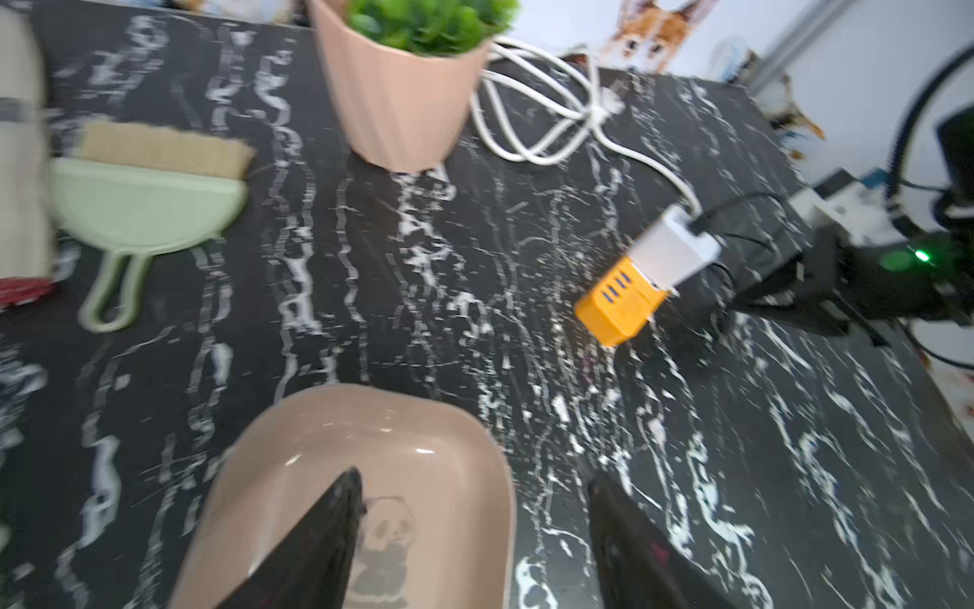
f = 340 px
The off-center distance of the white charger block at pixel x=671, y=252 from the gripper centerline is 16.7 cm right.
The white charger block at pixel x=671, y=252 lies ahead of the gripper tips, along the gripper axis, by 21.5 cm.
